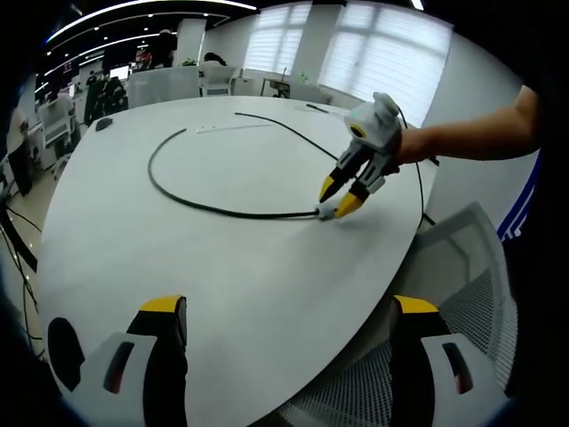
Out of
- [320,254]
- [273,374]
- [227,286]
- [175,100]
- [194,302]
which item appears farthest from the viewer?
[175,100]

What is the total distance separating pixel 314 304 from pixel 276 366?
8.5 cm

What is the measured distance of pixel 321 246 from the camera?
0.266m

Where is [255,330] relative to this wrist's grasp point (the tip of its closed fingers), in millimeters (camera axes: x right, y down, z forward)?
(-35, 56, 47)

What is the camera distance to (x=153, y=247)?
0.631 ft

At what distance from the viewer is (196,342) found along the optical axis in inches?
5.31

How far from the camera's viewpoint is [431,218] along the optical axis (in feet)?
6.516

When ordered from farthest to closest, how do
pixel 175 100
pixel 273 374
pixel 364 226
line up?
pixel 175 100, pixel 364 226, pixel 273 374

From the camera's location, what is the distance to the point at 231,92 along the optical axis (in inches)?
112.19

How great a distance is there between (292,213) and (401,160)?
19.7 cm

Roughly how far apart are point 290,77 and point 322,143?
3.282 m

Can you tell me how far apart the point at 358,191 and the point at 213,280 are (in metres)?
0.234

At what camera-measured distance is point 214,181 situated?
318 millimetres

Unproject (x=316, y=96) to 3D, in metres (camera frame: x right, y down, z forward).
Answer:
(0.307, -1.281, 1.716)

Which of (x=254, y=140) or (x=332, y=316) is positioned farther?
(x=254, y=140)

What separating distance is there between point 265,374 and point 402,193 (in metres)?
0.561

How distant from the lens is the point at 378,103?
0.195 meters

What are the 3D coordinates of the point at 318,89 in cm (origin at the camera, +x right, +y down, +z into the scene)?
(34.0, -137.6, 169.8)

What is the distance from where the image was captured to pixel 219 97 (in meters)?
0.906

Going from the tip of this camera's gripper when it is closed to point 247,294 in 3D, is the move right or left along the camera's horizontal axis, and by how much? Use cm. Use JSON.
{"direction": "left", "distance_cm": 4.7}

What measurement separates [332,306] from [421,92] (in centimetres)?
266.0

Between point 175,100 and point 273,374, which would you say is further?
point 175,100

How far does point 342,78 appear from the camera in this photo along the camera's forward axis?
7.314 ft

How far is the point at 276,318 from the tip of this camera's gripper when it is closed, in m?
0.081

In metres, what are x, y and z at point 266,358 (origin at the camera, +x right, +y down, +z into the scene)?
(-0.020, 0.137, 0.142)

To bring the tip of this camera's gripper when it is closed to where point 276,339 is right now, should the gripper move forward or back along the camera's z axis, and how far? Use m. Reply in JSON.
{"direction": "forward", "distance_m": 0.045}

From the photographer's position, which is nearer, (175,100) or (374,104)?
(374,104)
